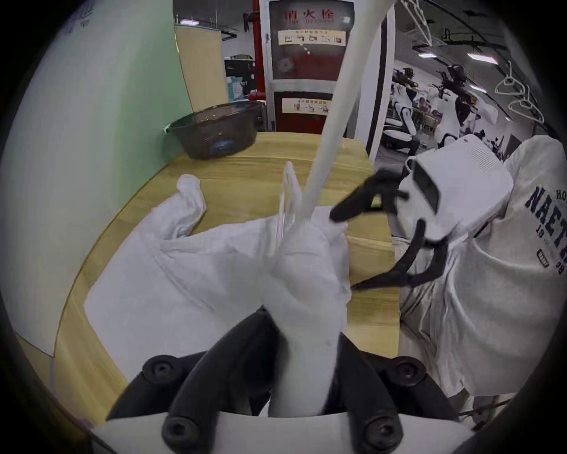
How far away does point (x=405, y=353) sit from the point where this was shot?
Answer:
22 centimeters from the camera.
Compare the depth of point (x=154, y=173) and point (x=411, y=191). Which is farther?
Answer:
It would be point (x=154, y=173).
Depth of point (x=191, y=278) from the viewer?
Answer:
Depth: 23 centimeters.
